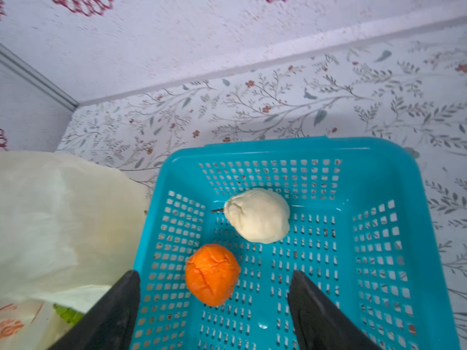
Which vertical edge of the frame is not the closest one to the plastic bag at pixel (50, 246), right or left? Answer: right
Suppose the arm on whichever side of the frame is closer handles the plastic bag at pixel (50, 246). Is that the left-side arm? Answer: yes
